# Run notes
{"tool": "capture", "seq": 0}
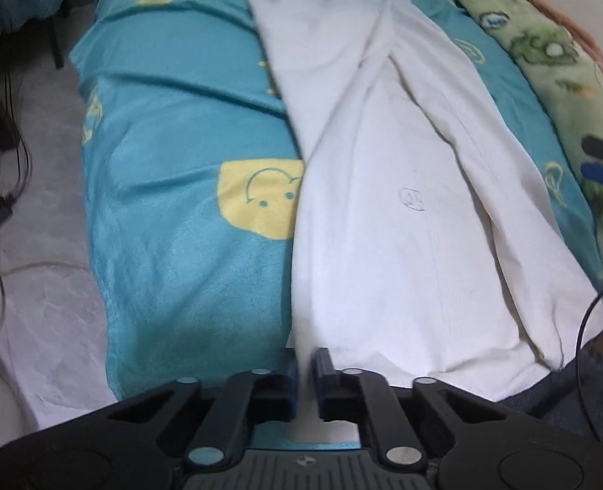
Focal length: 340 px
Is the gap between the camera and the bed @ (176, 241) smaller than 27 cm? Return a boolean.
True
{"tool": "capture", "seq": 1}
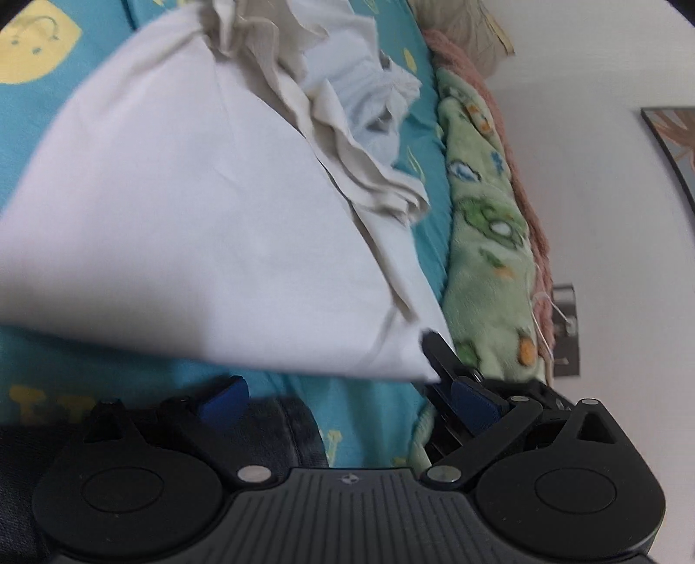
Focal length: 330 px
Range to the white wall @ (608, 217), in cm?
73.7
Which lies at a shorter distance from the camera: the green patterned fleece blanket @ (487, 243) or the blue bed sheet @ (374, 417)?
blue bed sheet
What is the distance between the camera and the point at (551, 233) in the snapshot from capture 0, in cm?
27.8
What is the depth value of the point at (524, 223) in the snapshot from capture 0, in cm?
26.6
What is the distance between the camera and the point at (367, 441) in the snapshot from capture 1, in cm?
28.2
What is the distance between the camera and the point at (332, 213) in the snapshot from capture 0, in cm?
19.4
